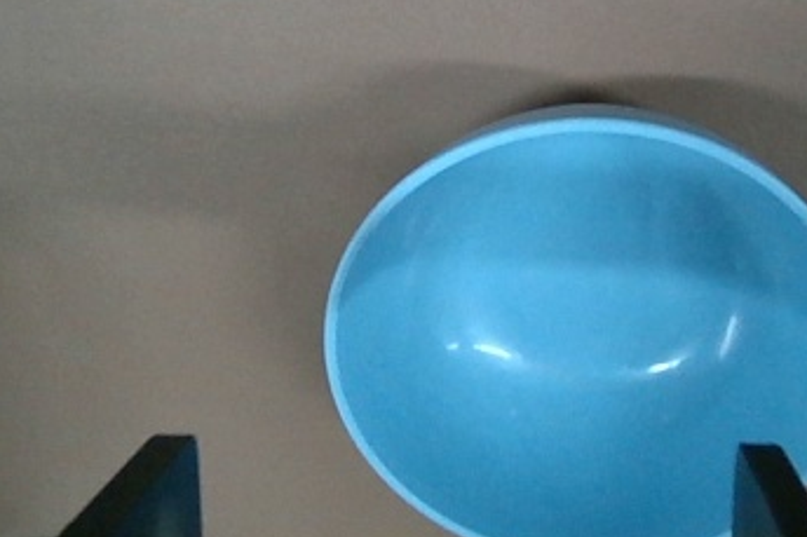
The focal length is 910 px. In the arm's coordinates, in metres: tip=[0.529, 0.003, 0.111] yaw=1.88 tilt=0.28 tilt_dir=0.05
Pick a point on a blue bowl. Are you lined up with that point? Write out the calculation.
Blue bowl: at (590, 303)
Going straight down, the gripper lands at: (518, 219)
Error right in the picture ≈ 0.022 m
Error up in the picture ≈ -0.028 m
Picture right, in the arm's axes = (cos(yaw), sin(yaw)) = (cos(1.88), sin(1.88)) = (-0.304, 0.953)
Picture up, in the arm's axes = (-sin(yaw), cos(yaw)) = (-0.953, -0.304)
Move = error right × picture right + error up × picture up = 0.022 × (-0.304, 0.953) + (-0.028) × (-0.953, -0.304) = (0.020, 0.029) m
Target = tip + move = (0.529, 0.003) + (0.020, 0.029) = (0.549, 0.032) m
Length of the move = √(0.020² + 0.029²) = 0.035 m
Lined up (within 0.02 m)? 0.035 ≥ 0.02, so no
